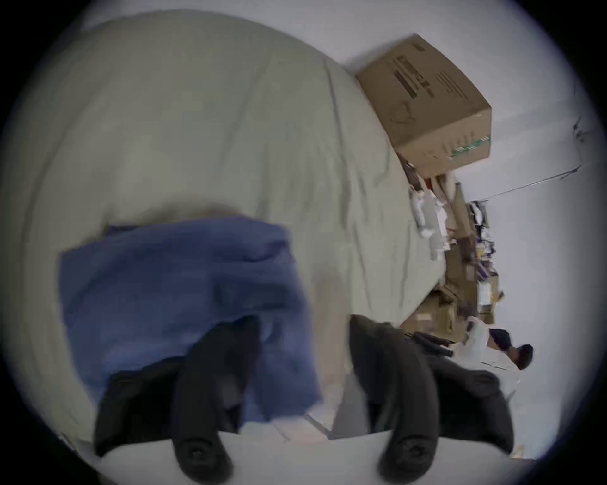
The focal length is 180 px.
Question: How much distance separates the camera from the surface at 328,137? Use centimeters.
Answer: Around 31.9 cm.

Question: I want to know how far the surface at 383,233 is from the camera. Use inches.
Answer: Around 14.8 in.

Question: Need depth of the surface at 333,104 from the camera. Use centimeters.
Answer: Around 38.3 cm.

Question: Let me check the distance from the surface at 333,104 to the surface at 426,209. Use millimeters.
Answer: Around 563 mm.

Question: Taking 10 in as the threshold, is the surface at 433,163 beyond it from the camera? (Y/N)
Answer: Y.

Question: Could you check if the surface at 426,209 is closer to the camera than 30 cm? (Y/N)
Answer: N.

